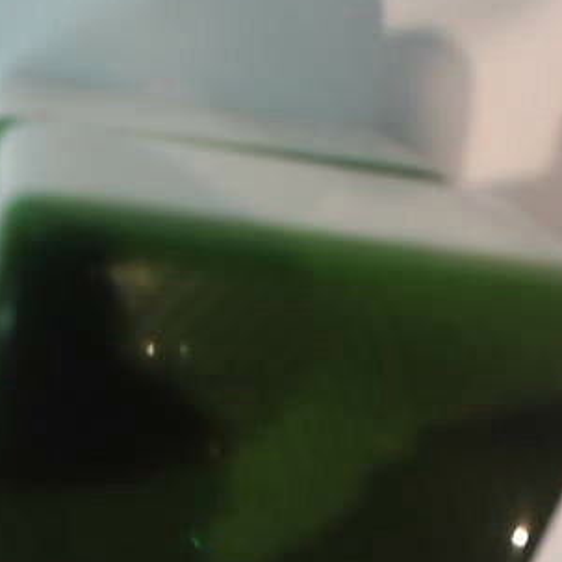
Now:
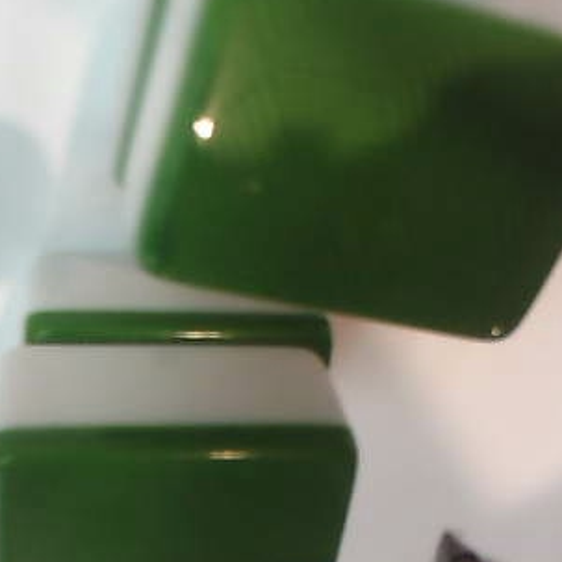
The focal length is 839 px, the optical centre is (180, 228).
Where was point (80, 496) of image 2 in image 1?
out of view
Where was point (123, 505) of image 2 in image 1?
out of view
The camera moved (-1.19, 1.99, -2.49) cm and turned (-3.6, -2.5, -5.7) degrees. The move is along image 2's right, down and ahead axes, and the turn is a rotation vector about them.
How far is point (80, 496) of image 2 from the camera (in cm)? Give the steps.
Same point in image 1: out of view, so can't triangulate
Depth by eye: about 9.8 cm
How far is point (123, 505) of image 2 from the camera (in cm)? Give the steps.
Same point in image 1: out of view, so can't triangulate
Depth by eye: about 9.9 cm
